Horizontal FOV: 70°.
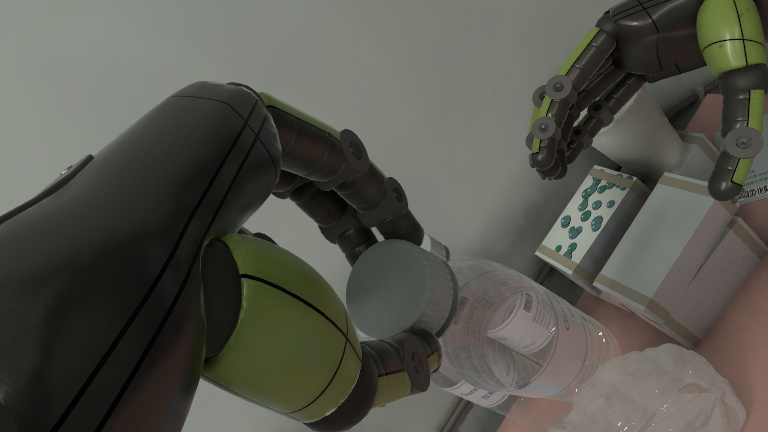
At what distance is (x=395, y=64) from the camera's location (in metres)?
0.444

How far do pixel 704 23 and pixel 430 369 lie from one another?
0.243 meters

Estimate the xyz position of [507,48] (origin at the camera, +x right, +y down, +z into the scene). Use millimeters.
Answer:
(110, -149, 483)

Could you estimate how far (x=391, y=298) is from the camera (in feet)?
0.607

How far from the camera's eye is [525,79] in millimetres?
499

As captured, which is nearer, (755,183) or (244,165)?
(244,165)

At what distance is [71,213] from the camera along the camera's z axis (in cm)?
8.3

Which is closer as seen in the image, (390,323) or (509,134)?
(390,323)

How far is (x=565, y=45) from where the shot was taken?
508 millimetres

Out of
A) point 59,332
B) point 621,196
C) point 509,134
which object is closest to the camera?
point 59,332

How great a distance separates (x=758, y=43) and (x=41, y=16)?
1.342 feet

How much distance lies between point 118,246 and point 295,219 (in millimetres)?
364

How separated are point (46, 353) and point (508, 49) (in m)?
0.473

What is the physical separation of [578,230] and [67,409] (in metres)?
0.469

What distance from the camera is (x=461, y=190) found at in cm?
50.2

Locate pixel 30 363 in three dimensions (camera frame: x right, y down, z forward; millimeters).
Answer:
(-43, 18, 66)

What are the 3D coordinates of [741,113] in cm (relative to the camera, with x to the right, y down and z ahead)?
(18.0, -5.2, 27.4)

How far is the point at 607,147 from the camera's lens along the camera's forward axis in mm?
471

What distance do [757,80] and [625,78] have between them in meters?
0.094

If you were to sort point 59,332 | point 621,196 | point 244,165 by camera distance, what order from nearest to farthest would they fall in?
point 59,332 → point 244,165 → point 621,196

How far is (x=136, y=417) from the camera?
73 millimetres

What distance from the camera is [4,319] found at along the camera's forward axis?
0.220ft
